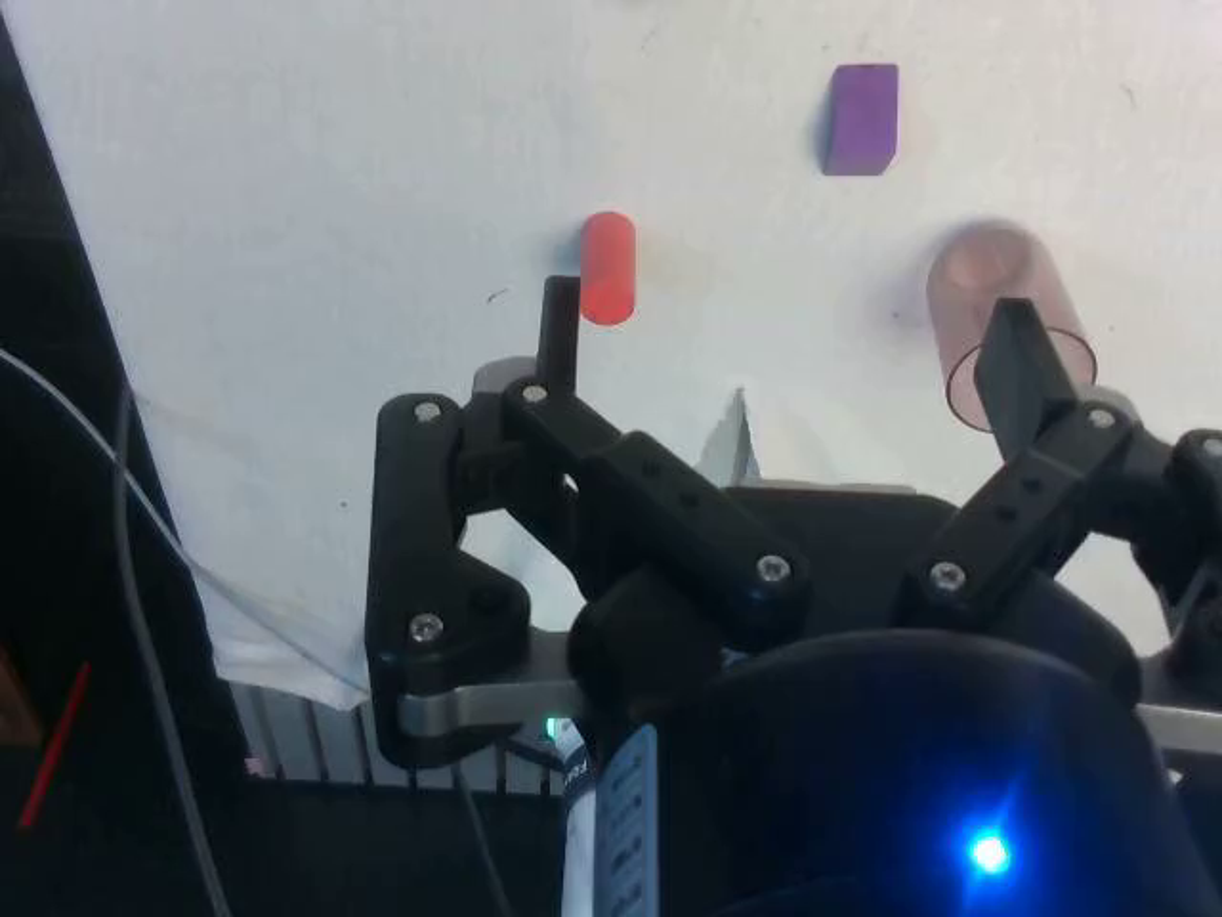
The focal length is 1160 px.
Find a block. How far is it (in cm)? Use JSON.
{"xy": [863, 134], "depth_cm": 54.2}
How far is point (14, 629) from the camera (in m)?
1.835
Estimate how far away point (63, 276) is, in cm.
149.1
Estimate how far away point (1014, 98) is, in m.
0.551
